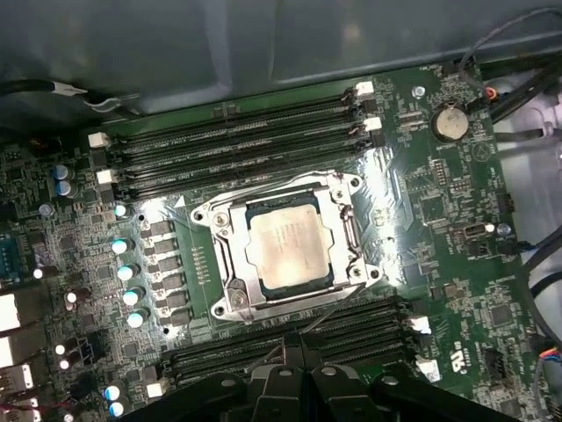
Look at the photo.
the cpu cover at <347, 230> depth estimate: 202 millimetres
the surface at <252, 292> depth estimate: 196 millimetres
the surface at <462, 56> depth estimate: 213 millimetres
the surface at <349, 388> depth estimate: 102 millimetres
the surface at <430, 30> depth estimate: 174 millimetres
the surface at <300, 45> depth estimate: 162 millimetres
